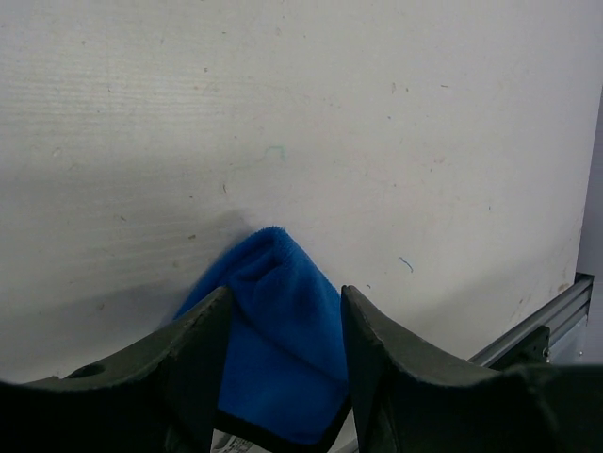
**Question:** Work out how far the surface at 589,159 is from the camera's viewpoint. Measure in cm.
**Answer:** 53

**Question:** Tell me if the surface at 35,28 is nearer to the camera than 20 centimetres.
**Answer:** yes

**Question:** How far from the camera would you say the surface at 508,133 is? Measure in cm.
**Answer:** 37

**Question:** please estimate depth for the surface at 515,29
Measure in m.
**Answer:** 0.34

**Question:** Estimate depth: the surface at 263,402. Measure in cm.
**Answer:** 20

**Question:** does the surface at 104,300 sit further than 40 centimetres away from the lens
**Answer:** no

